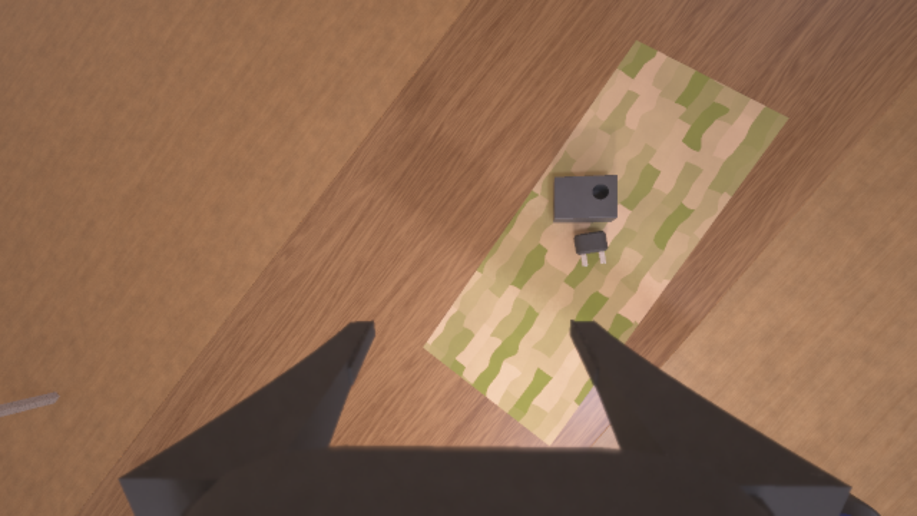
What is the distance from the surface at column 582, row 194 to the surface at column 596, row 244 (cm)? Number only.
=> 6
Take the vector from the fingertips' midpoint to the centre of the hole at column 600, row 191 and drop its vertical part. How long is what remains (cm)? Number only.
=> 16
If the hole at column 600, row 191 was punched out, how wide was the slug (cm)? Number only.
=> 2
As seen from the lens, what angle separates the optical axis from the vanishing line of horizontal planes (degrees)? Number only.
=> 79
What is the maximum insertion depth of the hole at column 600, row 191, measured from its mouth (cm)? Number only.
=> 3
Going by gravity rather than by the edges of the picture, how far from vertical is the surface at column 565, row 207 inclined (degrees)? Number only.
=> 90
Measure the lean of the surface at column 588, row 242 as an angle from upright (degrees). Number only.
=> 88
